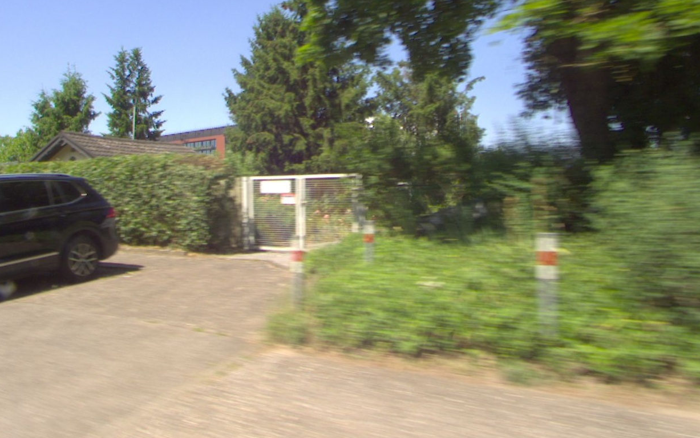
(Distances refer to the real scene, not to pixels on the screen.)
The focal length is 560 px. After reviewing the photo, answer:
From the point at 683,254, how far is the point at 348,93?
22467 millimetres

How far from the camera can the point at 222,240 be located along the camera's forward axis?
11.3m

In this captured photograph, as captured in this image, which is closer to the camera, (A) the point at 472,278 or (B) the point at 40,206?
(A) the point at 472,278

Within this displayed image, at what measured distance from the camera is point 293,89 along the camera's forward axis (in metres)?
25.9

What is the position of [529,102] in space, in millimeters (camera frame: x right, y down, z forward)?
(3851, -2438, 12666)

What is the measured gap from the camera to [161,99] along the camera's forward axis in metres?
50.0

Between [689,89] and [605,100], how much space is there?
1.61 meters

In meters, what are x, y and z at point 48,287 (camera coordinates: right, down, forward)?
(-4.37, 0.96, 7.73)

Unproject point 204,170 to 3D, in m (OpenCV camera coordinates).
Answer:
(-2.86, -0.91, 10.70)

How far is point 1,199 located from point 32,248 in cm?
78

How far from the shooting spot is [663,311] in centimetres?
426

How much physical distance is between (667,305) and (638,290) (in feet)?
0.67

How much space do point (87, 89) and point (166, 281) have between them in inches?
1539

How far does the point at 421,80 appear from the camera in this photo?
12.8 meters

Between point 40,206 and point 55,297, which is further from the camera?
point 40,206

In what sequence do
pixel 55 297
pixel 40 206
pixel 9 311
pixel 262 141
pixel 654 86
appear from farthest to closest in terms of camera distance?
pixel 262 141
pixel 654 86
pixel 40 206
pixel 55 297
pixel 9 311

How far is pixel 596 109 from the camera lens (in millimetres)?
8156

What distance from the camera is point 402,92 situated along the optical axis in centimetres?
2942

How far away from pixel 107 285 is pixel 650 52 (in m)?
6.77

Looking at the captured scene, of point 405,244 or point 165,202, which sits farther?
point 165,202

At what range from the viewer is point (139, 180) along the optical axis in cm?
1139

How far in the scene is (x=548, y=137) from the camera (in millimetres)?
7812

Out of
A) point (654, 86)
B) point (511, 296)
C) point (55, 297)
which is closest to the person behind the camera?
point (511, 296)
